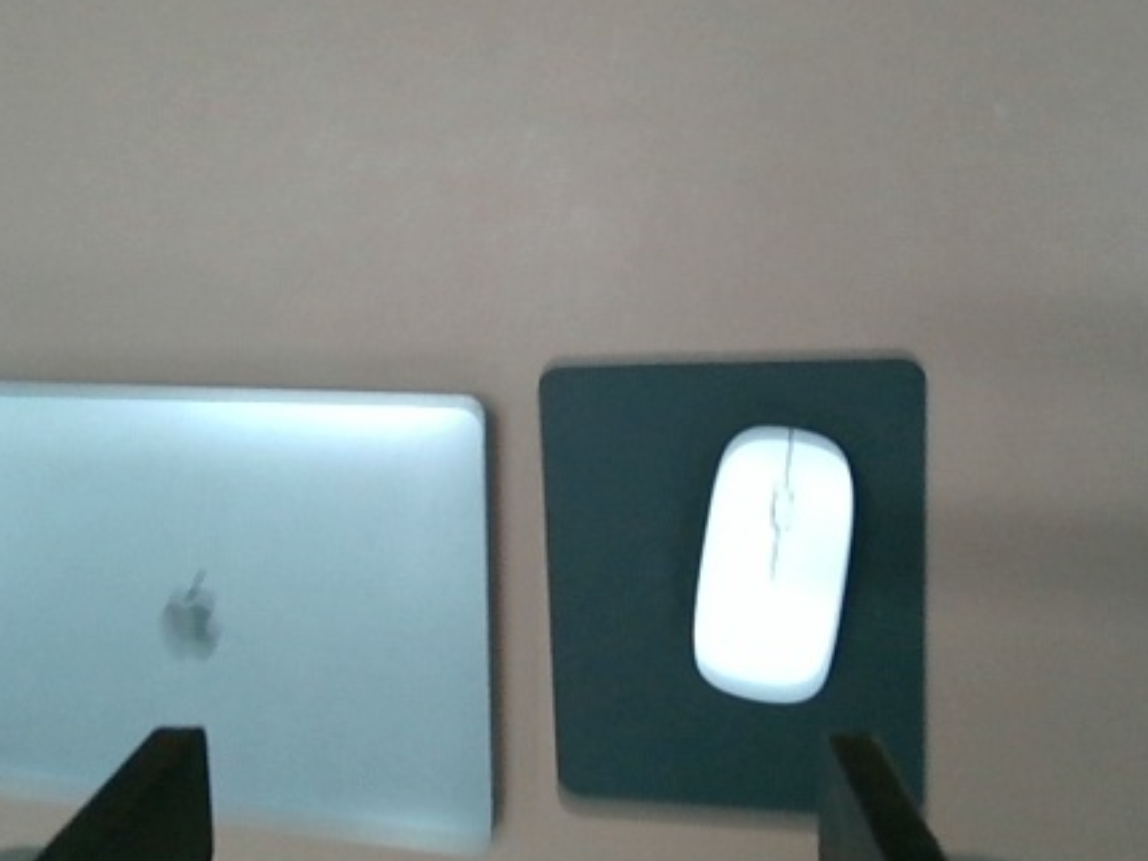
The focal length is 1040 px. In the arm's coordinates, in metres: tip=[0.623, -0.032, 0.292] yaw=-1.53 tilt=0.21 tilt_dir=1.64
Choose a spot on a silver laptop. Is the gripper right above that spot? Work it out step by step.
Silver laptop: at (197, 610)
Going straight down, the gripper lands at: (699, 472)
Gap right in the image ≈ -0.242 m
Gap up in the image ≈ -0.072 m
Image right, in the arm's axes = (cos(yaw), sin(yaw)) = (cos(-1.53), sin(-1.53)) = (0.041, -0.999)
Image up, in the arm's axes = (-sin(yaw), cos(yaw)) = (0.999, 0.041)
Move = gap right · image right + gap up · image up = -0.242 · (0.041, -0.999) + (-0.072) · (0.999, 0.041) = (-0.082, 0.239) m
Goal = tip + move = (0.623, -0.032) + (-0.082, 0.239) = (0.541, 0.207) m
Length of the move = √((-0.082)² + 0.239²) = 0.253 m
Lined up (within 0.02 m)? 0.253 ≥ 0.02, so no
